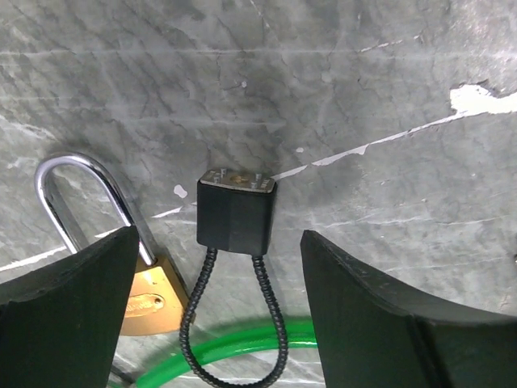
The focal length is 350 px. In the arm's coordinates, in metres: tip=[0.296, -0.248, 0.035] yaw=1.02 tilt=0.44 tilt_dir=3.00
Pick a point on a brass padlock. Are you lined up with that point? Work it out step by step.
Brass padlock: pixel (157, 301)
Where the gripper would land: (222, 229)
Offset right in the picture ~ -0.037 m
Offset up in the picture ~ -0.056 m
Picture right, in the arm's axes = (cos(yaw), sin(yaw)) = (cos(1.02), sin(1.02)) = (0.523, 0.852)
Picture up, in the arm's axes = (-sin(yaw), cos(yaw)) = (-0.852, 0.523)
Move = offset right * picture right + offset up * picture up = -0.037 * (0.523, 0.852) + (-0.056) * (-0.852, 0.523) = (0.028, -0.061) m
New position = tip + move = (0.296, -0.248) + (0.028, -0.061) = (0.324, -0.309) m
Distance to move = sqrt(0.028**2 + (-0.061)**2) = 0.067 m
Lined up (within 0.02 m)? 0.067 >= 0.02, so no
